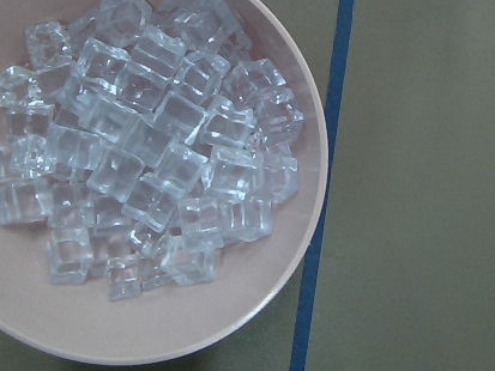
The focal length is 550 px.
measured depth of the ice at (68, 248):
0.31m
